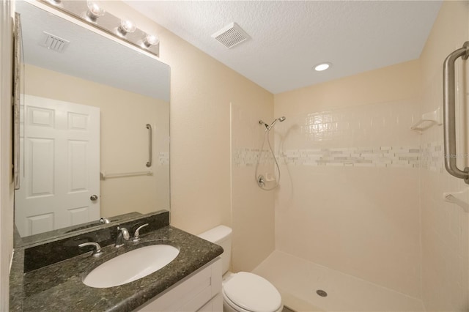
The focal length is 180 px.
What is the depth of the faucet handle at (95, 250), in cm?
94.7
